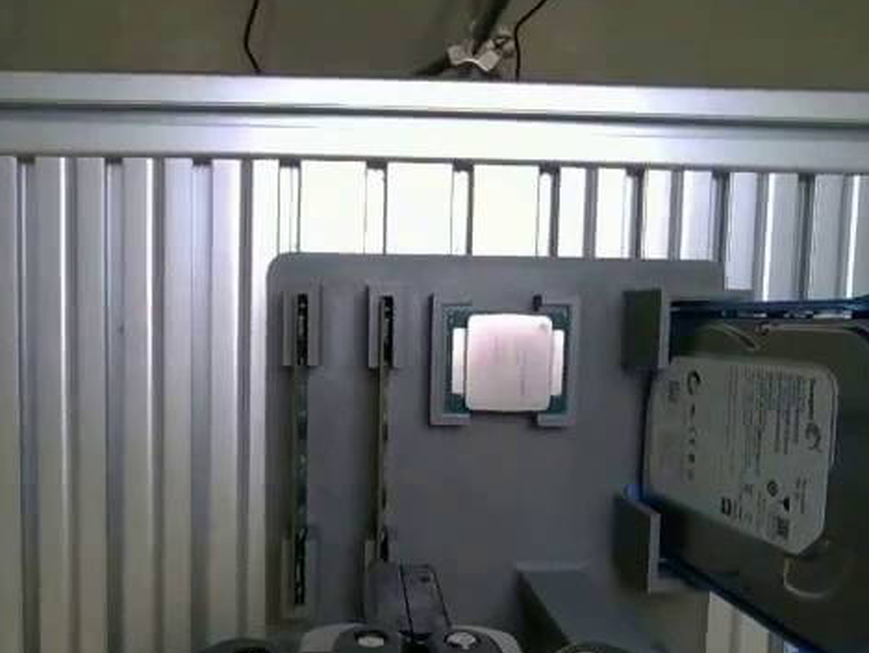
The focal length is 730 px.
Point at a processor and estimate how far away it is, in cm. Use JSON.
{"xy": [508, 362], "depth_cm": 31.6}
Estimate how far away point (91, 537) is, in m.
0.34
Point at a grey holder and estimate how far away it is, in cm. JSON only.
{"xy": [488, 512], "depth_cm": 33.4}
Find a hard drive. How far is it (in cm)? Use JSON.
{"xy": [764, 459], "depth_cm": 24.1}
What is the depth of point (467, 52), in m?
0.79
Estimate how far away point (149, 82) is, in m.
0.33
